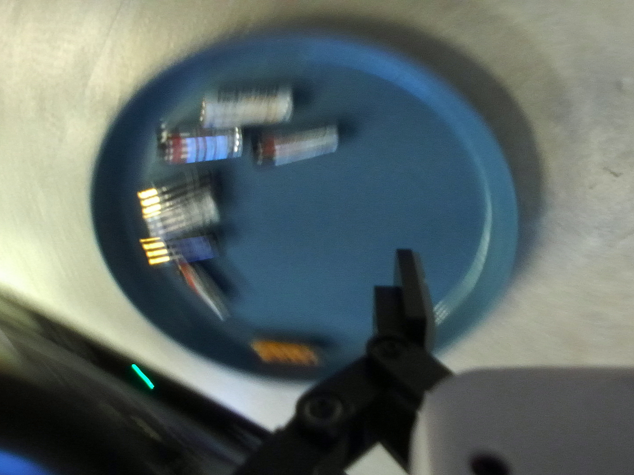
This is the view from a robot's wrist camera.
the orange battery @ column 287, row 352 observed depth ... 34 cm
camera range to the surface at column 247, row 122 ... 26 cm
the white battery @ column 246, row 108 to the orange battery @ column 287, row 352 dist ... 18 cm
